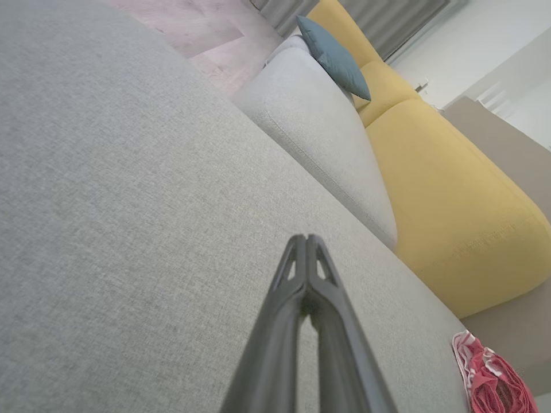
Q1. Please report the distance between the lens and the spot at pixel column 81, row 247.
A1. About 16.0 cm.

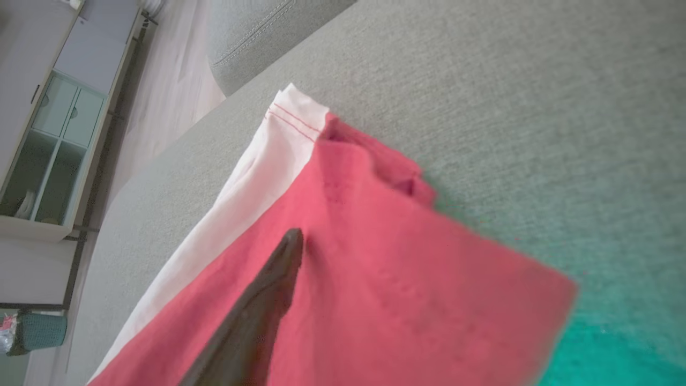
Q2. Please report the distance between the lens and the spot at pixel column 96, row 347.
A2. About 22.8 cm.

